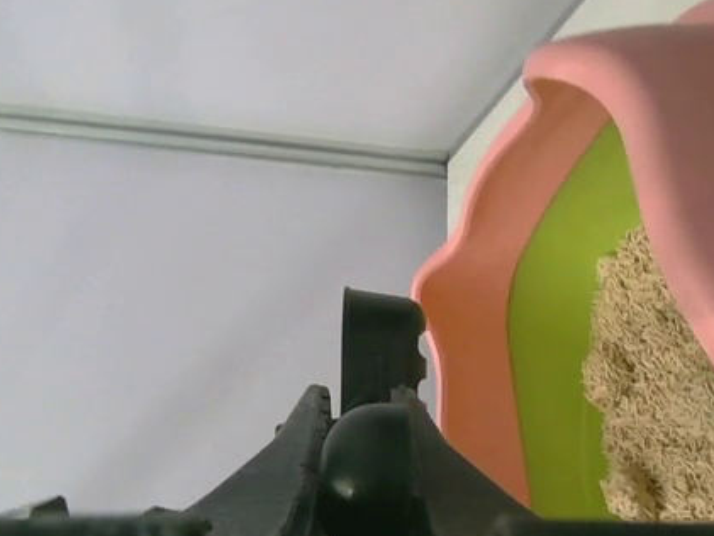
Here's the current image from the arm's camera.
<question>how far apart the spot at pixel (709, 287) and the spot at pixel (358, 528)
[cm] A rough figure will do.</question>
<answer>Between the spot at pixel (709, 287) and the spot at pixel (358, 528), the distance is 14cm.</answer>
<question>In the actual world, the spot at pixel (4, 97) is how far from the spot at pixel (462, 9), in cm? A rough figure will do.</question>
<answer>In the real scene, the spot at pixel (4, 97) and the spot at pixel (462, 9) are separated by 56cm, point to point.</answer>
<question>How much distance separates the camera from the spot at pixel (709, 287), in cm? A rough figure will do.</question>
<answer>The camera is separated from the spot at pixel (709, 287) by 19cm.</answer>
